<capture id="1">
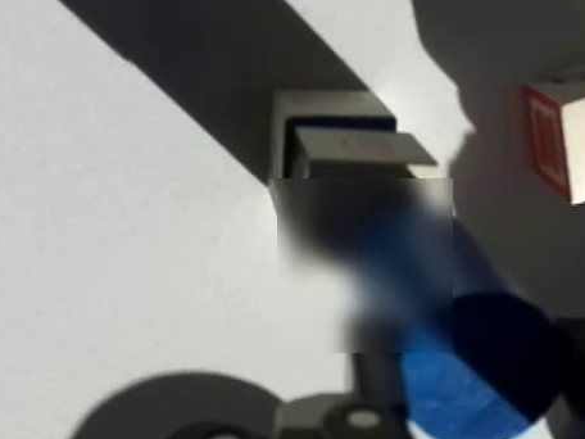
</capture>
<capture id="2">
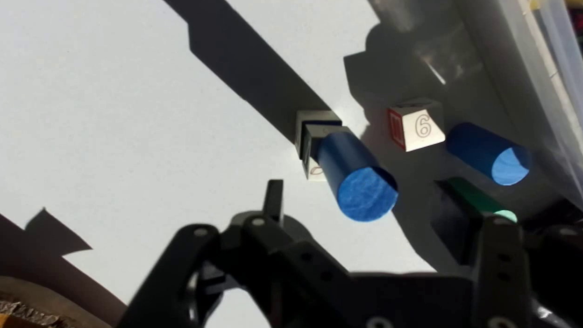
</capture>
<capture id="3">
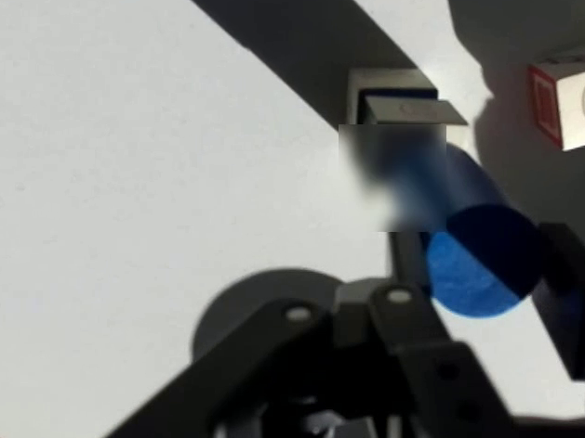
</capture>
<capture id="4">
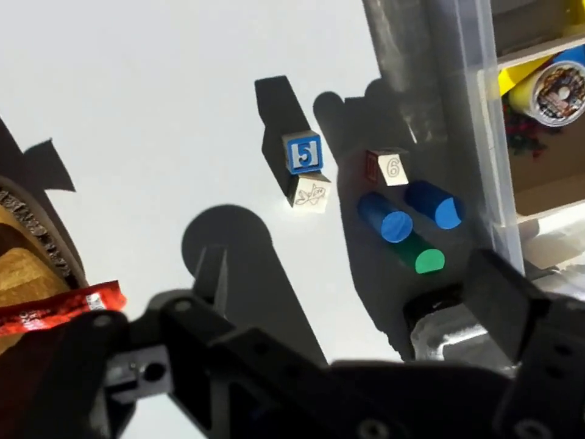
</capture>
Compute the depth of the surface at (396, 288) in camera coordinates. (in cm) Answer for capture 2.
9.1 centimeters
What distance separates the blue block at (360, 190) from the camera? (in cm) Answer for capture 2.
16.5 centimeters
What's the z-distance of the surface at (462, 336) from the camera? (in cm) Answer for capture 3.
32.0 centimeters
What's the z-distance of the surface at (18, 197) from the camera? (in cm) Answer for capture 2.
26.6 centimeters
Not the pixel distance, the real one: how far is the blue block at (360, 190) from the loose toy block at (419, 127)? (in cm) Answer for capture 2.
10.8 centimeters
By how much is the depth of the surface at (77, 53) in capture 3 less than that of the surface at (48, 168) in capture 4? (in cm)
11.9 centimeters
